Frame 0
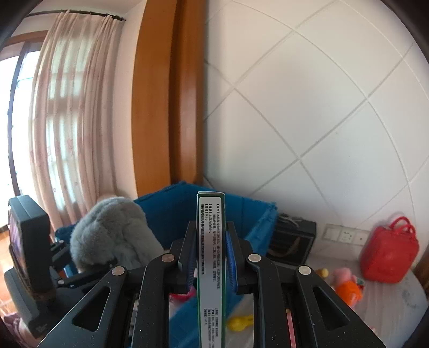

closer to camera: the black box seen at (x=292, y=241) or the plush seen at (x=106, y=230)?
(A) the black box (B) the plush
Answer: B
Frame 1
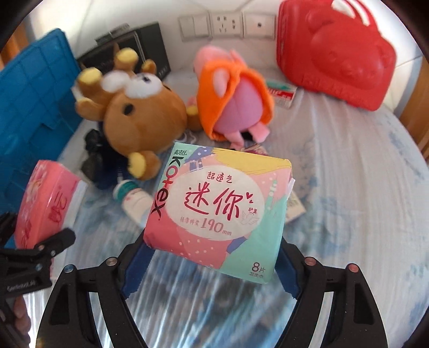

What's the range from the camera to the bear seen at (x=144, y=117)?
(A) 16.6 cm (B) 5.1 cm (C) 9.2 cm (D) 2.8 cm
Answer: A
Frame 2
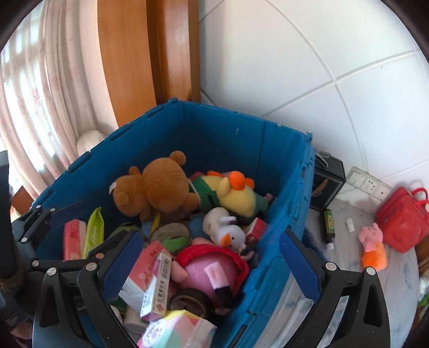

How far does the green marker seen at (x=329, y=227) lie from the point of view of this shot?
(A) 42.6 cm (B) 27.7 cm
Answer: A
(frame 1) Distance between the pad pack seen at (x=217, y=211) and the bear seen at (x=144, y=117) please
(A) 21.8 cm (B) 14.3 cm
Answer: B
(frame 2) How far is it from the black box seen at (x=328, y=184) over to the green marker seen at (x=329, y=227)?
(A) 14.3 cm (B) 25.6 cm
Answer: A
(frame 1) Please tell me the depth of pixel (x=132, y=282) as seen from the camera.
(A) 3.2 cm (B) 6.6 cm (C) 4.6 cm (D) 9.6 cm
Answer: B
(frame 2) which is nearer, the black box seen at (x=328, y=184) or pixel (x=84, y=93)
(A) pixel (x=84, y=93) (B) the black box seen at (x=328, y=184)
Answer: B
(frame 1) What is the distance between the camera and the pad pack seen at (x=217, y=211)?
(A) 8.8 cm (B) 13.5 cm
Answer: A
